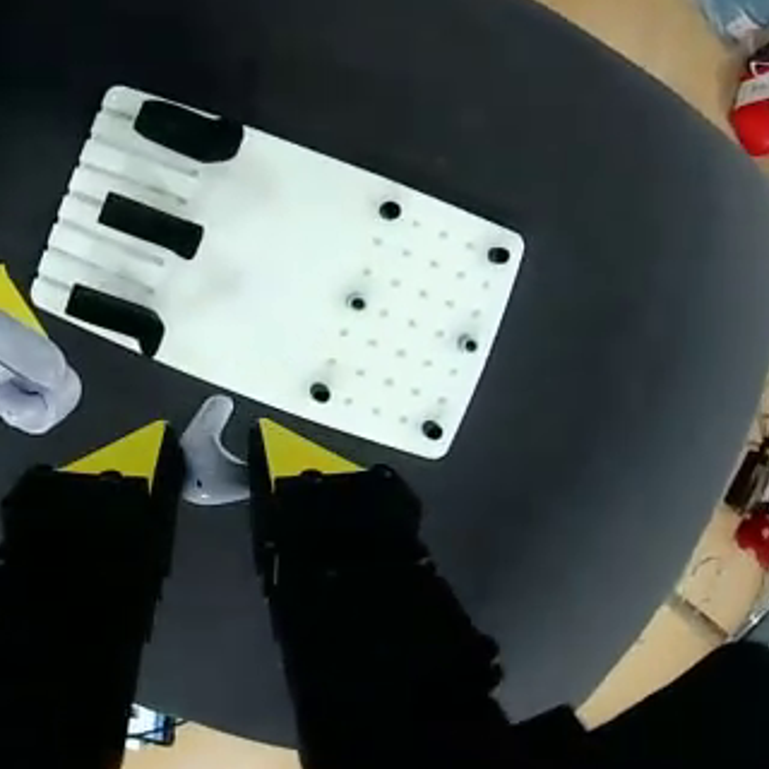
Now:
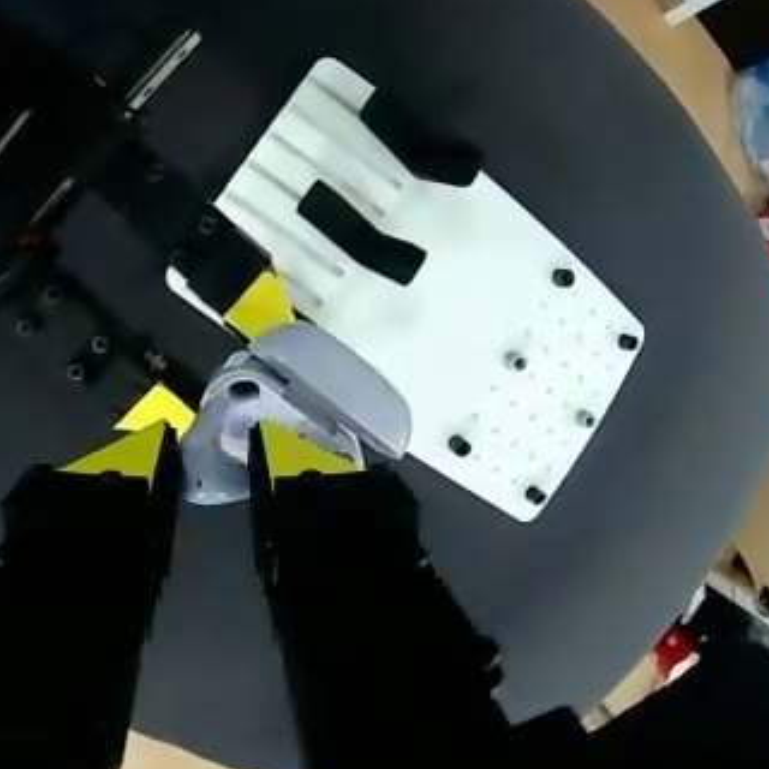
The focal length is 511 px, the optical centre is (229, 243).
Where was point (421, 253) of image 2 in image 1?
[199, 228]
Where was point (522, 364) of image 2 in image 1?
[362, 303]
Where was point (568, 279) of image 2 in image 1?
[395, 211]
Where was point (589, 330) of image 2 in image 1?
[445, 253]
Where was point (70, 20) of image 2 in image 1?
out of view
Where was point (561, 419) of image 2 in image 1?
[439, 349]
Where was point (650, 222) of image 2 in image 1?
[500, 126]
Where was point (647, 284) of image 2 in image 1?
[518, 189]
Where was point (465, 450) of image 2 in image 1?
[326, 396]
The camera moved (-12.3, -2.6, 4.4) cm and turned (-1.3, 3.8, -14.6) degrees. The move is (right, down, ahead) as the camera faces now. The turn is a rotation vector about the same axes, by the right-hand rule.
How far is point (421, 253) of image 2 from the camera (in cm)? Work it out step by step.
Same point in image 1: (199, 228)
Lens distortion: too large to triangulate
Depth by eye ≈ 23.2 cm
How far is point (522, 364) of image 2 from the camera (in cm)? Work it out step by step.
Same point in image 1: (362, 303)
Lens distortion: too large to triangulate
Depth by eye ≈ 25.8 cm
